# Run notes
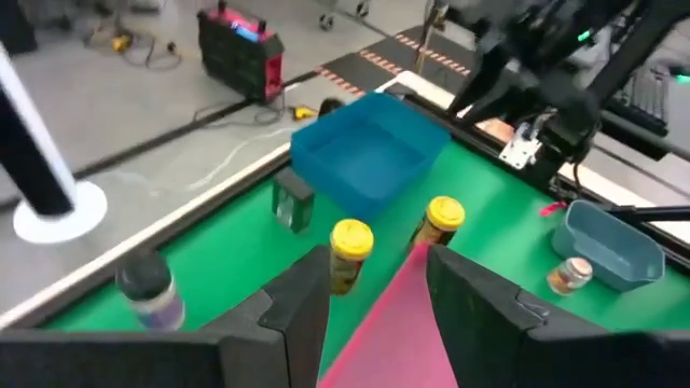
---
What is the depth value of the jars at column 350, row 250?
393 millimeters.
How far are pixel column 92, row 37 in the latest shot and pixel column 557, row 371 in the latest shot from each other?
3000 millimeters.
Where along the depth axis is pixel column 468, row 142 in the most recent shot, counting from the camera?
753 millimeters.
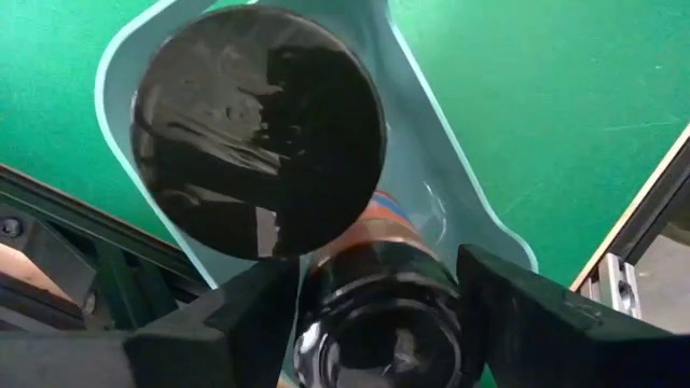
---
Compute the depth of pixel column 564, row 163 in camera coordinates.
183 millimeters.
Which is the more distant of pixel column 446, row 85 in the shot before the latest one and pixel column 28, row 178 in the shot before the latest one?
Pixel column 446, row 85 in the shot before the latest one.
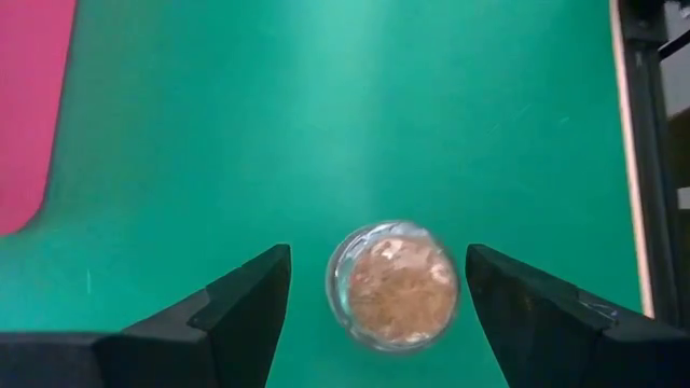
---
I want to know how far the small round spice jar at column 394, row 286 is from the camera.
95 millimeters.
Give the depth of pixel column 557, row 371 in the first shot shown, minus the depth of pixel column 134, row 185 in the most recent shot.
-104 millimeters.
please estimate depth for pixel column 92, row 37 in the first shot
2267 millimeters.
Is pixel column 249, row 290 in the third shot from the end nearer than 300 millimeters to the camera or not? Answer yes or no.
No.
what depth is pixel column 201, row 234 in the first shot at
489 millimeters.
